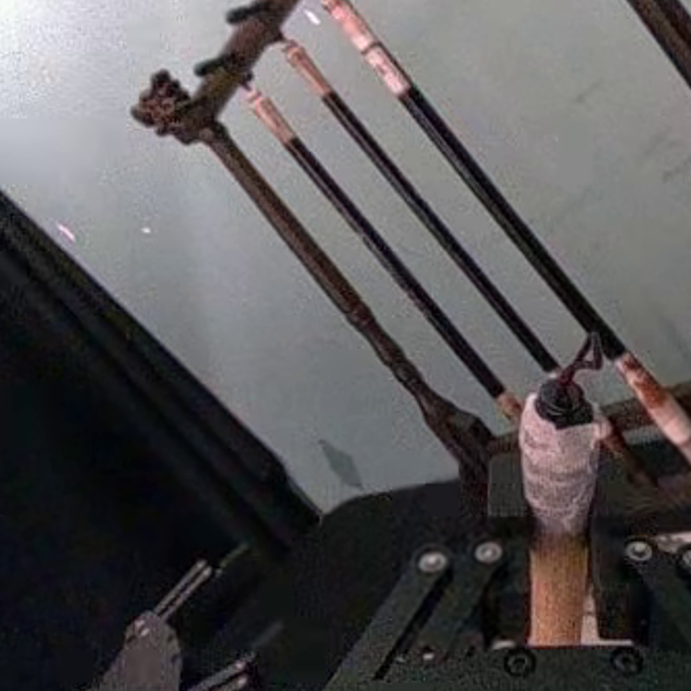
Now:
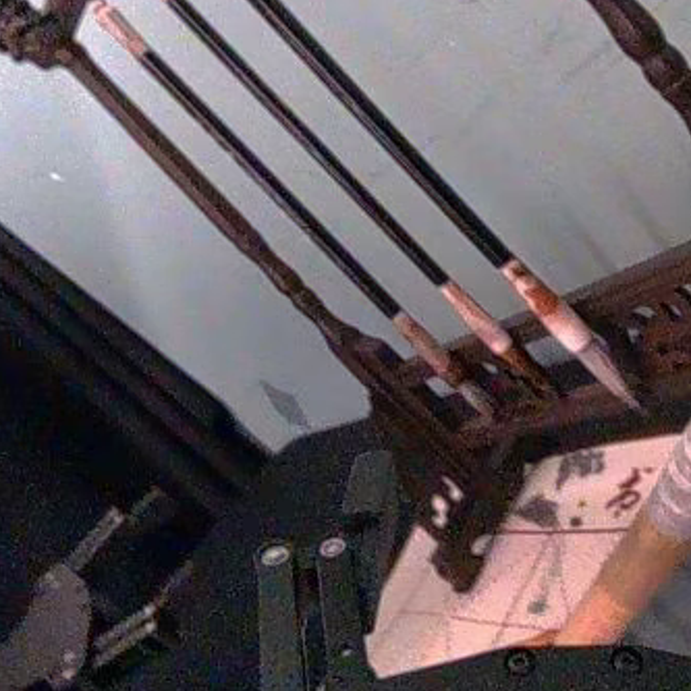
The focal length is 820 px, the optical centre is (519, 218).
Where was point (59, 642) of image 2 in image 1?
[151, 689]
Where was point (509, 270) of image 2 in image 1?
[622, 363]
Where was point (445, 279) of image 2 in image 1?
[554, 366]
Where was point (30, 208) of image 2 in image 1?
[115, 258]
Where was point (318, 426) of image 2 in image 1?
[372, 489]
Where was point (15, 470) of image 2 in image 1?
[77, 511]
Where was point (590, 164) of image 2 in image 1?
[681, 259]
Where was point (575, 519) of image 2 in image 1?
hidden
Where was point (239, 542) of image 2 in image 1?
[291, 601]
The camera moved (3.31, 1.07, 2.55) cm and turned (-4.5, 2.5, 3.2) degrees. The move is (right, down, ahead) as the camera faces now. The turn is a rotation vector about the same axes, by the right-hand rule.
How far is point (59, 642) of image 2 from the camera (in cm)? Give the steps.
Same point in image 1: (151, 689)
Lens distortion: too large to triangulate
Estimated depth: about 40.5 cm
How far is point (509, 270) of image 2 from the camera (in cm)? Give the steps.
Same point in image 1: (622, 363)
Lens distortion: small
Corrected for the turn = (622, 363) rotated by (4.5, -2.5, -3.2) degrees = (591, 292)
Shift in x = 591 - 509 = 82 px
Pixels from centre = 591 - 519 = 72 px
Depth = (focal length * move right - pixels from centre * move ahead) / shift = (820 * 3.31 - 72 * 2.55) / 82 = (2714.2 - 183.6) / 82 = 2530.6 / 82 = 30.9 cm
